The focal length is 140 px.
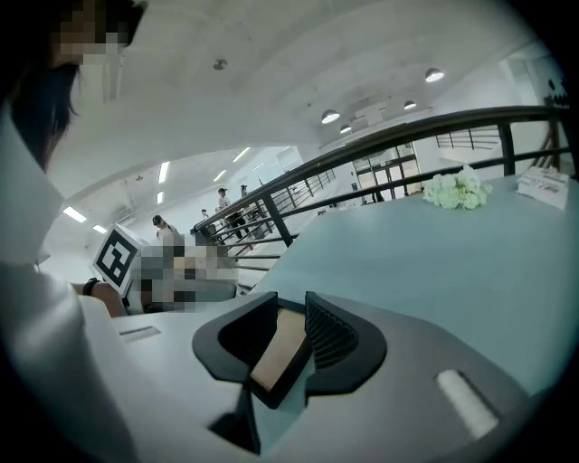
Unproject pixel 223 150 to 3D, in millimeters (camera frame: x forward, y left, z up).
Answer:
(2211, 1250, 1401)

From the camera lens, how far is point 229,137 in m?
2.233

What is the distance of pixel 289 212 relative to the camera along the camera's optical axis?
86.8cm

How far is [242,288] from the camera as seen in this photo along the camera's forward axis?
61.92 inches

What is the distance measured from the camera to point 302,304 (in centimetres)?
21.6

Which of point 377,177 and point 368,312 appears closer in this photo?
point 368,312

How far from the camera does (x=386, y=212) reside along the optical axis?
37.6 cm

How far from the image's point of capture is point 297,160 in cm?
450.3

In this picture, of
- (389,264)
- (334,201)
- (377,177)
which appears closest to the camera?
(389,264)

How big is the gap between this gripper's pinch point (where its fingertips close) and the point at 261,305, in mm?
29

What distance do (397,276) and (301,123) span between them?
5396 mm

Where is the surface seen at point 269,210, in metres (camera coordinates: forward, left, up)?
(0.925, 0.142, 0.104)

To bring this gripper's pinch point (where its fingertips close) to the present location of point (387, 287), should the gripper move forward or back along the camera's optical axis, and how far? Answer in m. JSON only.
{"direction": "forward", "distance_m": 0.068}

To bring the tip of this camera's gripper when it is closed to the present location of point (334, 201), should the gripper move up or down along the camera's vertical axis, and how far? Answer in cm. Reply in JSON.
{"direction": "up", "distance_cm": 17.9}

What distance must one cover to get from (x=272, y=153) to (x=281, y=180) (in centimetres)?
451.8

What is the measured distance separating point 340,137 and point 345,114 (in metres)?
1.045

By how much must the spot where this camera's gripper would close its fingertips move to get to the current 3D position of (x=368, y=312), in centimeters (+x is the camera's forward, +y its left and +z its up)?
(-4.0, -5.4, 0.1)

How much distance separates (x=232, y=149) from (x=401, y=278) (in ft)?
9.804

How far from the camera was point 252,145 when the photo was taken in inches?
107.35

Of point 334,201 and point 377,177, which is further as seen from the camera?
point 377,177

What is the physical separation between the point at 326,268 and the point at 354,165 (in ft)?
21.272

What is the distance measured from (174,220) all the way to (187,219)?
548 mm

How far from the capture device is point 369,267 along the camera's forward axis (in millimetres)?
231

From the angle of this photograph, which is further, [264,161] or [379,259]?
[264,161]

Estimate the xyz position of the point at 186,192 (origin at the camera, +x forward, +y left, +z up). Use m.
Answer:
(4.590, 4.107, 1.322)

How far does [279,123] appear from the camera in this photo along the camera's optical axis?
326.5 cm

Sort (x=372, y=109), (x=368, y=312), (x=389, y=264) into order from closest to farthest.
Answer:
(x=368, y=312) < (x=389, y=264) < (x=372, y=109)
